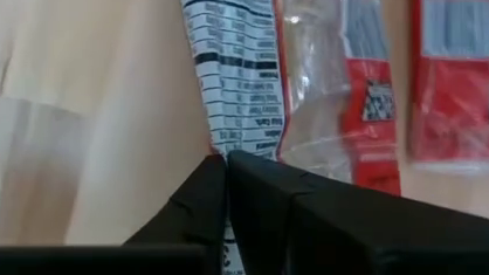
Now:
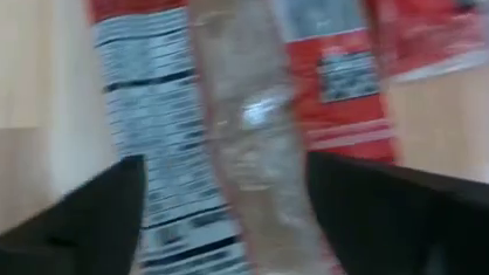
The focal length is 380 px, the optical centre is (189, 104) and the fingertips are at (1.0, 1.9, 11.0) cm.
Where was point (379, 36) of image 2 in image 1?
[413, 122]
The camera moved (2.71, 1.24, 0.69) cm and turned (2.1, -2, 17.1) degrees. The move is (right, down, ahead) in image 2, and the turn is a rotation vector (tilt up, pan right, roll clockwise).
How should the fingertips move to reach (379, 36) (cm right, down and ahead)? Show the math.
Same point in image 1: (413, 122)
Lens distortion: small
Without the rotation = (413, 122) rotated by (-2.1, 2, -17.1) degrees = (428, 66)
Disparity in x = 428 − 379 = 49 px
Pixels from centre = 428 − 189 = 239 px
Depth = (focal length × move right − pixels from centre × move ahead) / disparity = (380 × 2.71 − 239 × 0.69) / 49 = (1029.8 − 164.91) / 49 = 864.89 / 49 = 17.7 cm
Right of the camera = (x − centre x) × depth / focal length = (379 − 189) × 17.7 / 380 = 8.8 cm
Down from the camera = (y − centre y) × depth / focal length = (36 − 104) × 17.7 / 380 = -3.2 cm
Offset = (right, down, depth) − fingertips = (8.8, -3.2, 17.7) − (1.0, 1.9, 11.0) = (7.8, -5.1, 6.7) cm
Between the fingers? no
